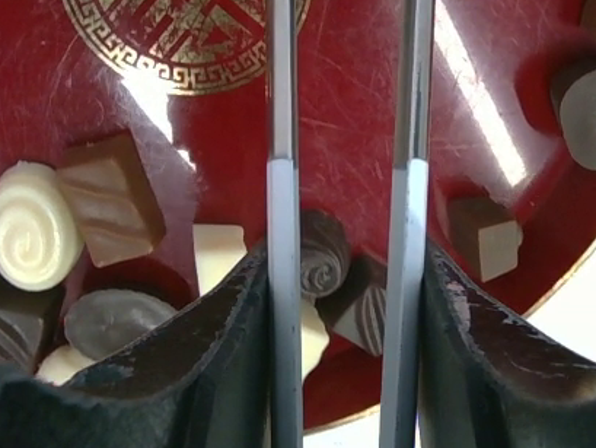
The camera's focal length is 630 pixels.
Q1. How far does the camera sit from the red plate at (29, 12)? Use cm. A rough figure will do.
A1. 17 centimeters

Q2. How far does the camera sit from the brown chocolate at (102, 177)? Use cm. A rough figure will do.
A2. 18 centimeters

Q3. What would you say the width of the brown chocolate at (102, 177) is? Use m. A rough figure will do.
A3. 0.02 meters

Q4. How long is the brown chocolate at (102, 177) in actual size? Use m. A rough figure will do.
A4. 0.04 meters

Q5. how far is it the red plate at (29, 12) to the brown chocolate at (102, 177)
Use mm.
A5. 49 millimeters

